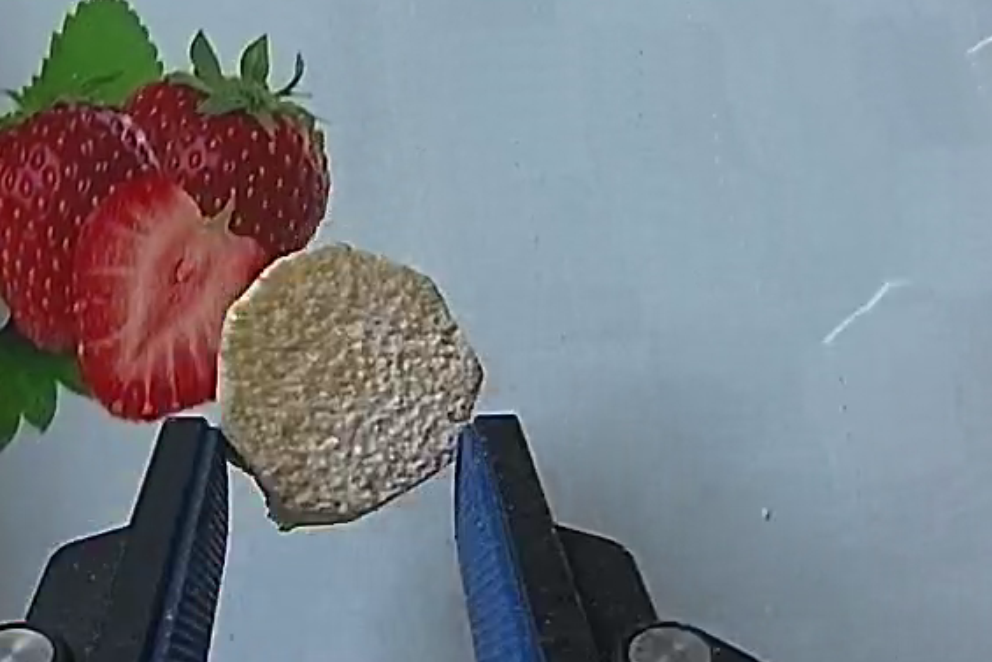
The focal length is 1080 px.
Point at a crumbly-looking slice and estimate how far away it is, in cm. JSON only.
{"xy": [346, 401], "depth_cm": 11.8}
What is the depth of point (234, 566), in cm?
15.3
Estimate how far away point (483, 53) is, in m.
0.192
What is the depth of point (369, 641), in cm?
15.0
